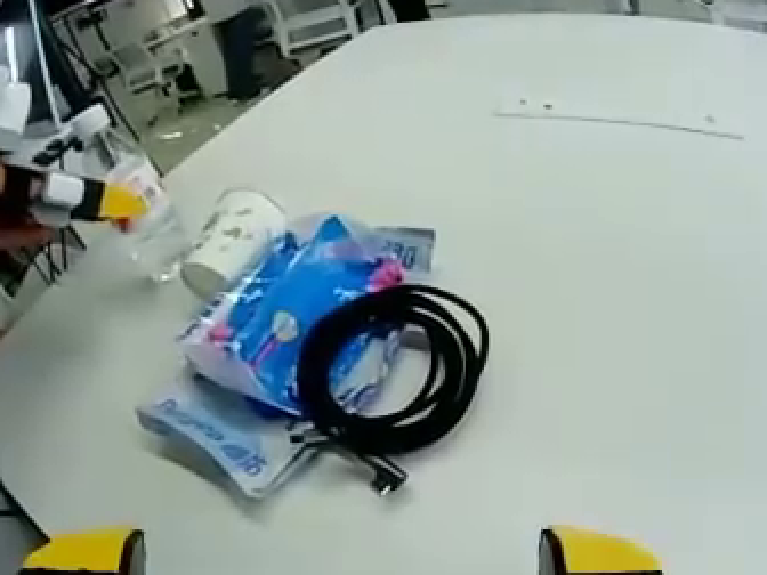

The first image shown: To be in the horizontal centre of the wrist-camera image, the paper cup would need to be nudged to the right.
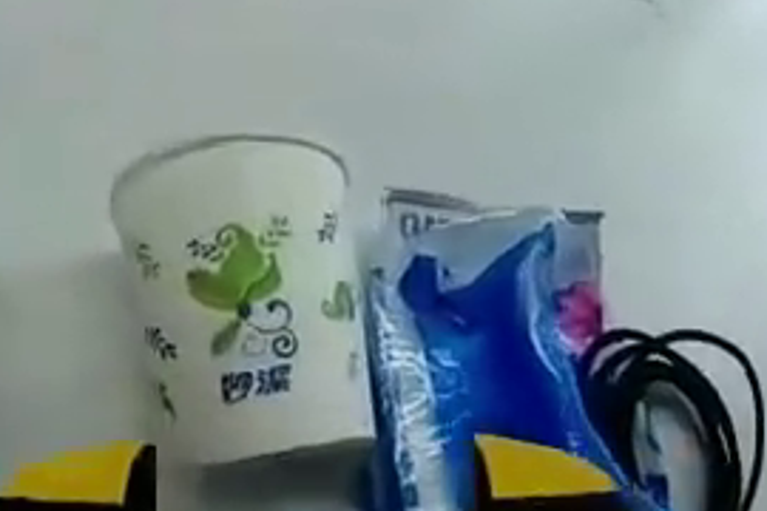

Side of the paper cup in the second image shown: left.
